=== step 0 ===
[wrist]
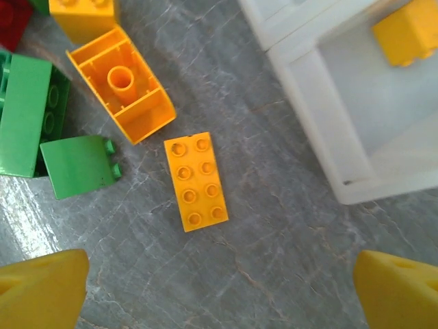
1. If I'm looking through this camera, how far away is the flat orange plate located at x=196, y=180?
~18.3 cm
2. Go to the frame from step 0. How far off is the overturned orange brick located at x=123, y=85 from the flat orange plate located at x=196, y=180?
~7.5 cm
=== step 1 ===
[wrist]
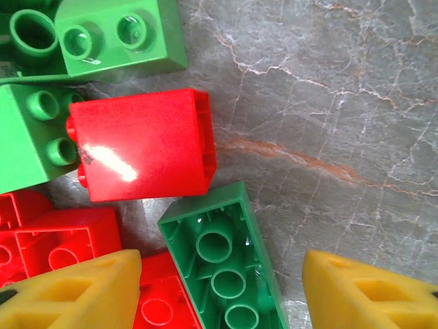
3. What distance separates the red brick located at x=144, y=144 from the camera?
~7.9 cm
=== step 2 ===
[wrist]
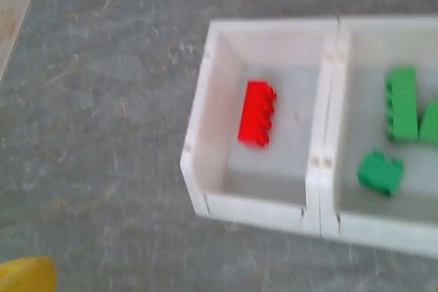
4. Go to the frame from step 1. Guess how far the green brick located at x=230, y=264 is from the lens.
~9.8 cm
